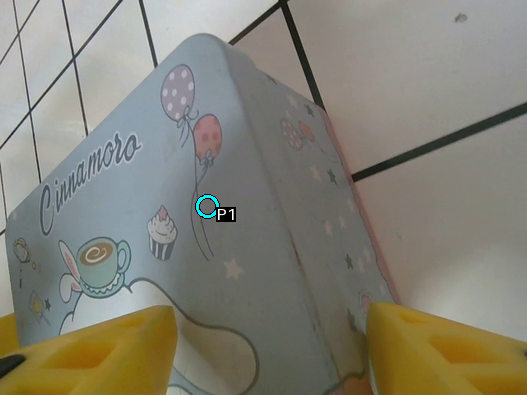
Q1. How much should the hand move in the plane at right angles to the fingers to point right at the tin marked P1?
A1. left by 0.02 m / up by 0.03 m

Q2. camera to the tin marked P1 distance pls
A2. 0.09 m

